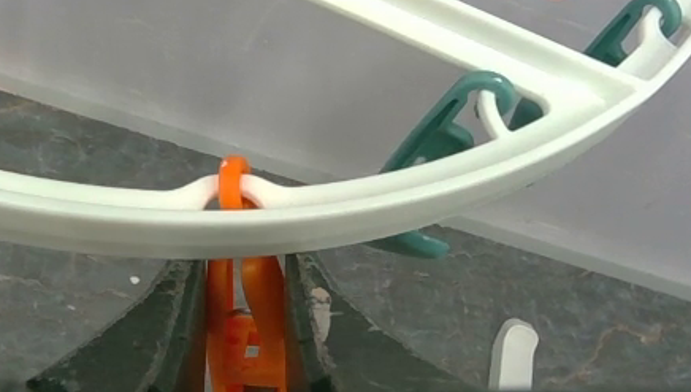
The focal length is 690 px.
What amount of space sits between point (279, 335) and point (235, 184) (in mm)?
32

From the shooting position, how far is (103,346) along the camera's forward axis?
86mm

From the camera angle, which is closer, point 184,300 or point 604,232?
point 184,300

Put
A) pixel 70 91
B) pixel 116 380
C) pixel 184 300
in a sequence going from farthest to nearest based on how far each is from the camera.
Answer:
pixel 70 91
pixel 184 300
pixel 116 380

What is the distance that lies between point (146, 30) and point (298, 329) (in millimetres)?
535

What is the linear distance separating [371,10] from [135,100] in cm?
53.1

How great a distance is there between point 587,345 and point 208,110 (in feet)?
1.380

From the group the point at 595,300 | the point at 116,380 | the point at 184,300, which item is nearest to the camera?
the point at 116,380

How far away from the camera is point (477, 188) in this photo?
13.4 centimetres

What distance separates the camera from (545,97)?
152 mm

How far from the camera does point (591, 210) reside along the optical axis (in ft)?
2.343

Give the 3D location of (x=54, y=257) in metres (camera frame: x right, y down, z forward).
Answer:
(-0.236, 0.050, 0.531)

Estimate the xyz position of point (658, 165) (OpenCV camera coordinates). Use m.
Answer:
(0.280, -0.028, 0.659)

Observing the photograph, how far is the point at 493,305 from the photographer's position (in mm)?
669

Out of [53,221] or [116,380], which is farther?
[53,221]

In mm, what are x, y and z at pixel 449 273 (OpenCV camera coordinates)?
(95, 73, 671)

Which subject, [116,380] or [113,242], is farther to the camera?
[113,242]

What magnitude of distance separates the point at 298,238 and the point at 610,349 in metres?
0.638

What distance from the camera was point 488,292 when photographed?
675 mm

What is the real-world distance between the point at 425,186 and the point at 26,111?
0.567 m

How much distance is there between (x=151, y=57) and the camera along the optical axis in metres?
0.600

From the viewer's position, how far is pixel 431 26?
15.3 centimetres

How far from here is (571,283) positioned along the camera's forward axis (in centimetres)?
72.2
